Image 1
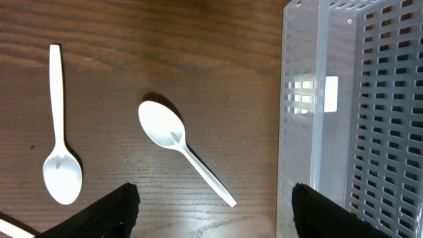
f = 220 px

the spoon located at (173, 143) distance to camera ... 9.6 inches.
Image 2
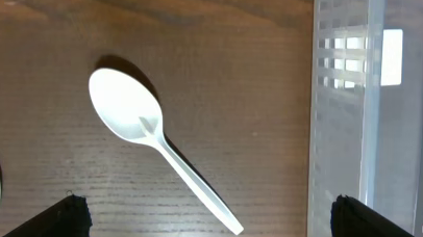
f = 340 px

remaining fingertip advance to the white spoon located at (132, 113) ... 5.4 inches.
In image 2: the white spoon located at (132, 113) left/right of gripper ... Left.
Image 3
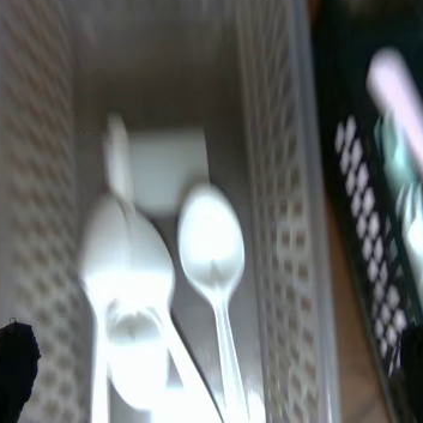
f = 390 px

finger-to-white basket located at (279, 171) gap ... 6.5 inches.
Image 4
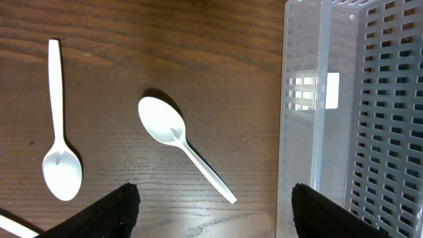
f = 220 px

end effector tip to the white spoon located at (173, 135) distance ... 6.0 inches.
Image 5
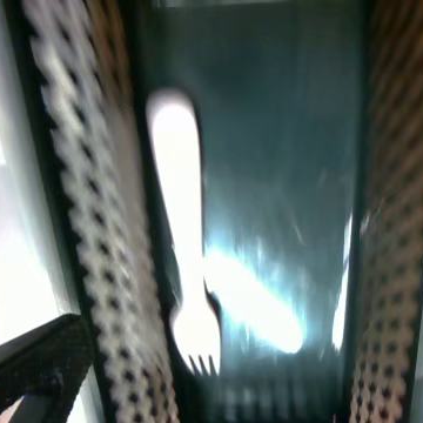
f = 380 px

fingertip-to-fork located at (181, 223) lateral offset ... Left: 1.8 inches.
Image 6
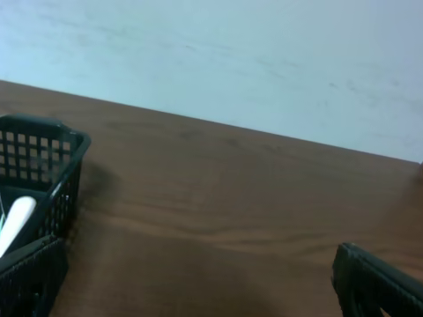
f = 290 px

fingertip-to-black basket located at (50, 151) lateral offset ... Left: 6.5 inches.
